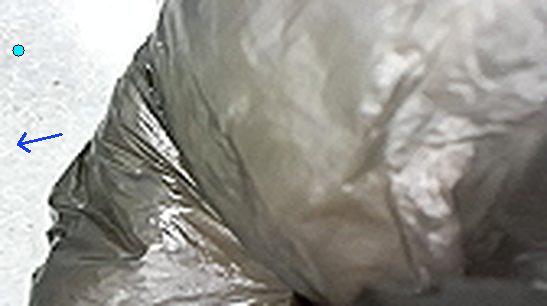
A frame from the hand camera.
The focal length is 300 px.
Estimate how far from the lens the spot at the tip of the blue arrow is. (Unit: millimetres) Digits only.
597
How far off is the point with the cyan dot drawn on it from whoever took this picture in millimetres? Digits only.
590
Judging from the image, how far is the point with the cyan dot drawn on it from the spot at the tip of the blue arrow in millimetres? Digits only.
189
